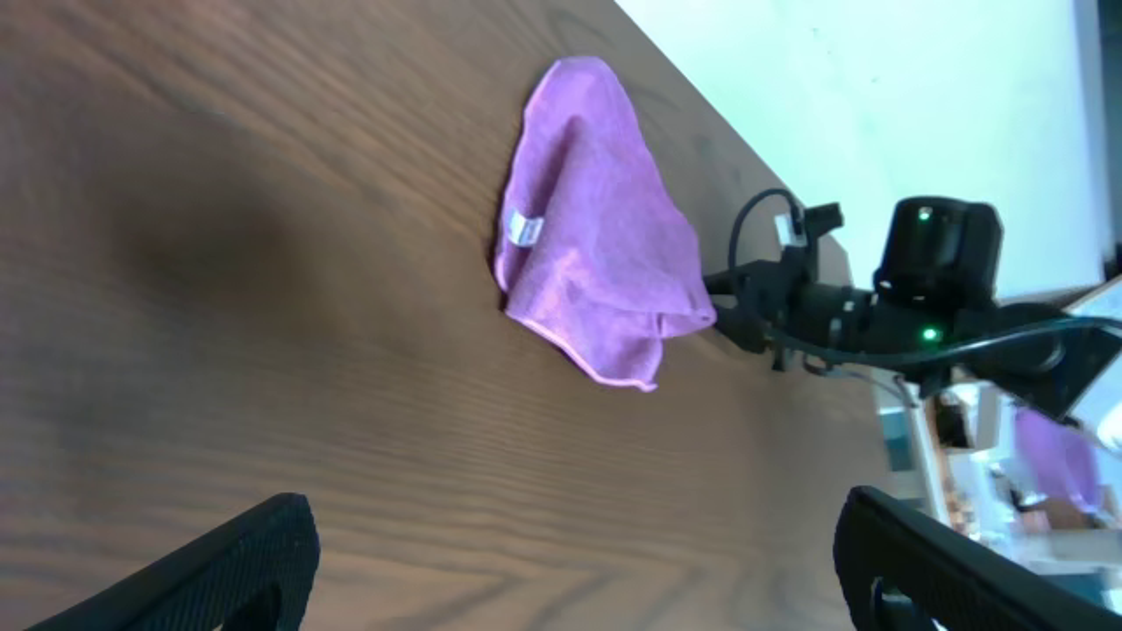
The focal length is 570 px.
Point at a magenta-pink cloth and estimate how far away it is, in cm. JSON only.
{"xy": [598, 260], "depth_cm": 36.5}
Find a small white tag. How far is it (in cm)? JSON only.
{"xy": [523, 228], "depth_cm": 36.4}
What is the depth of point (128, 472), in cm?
19.1
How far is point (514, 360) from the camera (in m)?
0.341
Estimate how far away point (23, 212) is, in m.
0.187
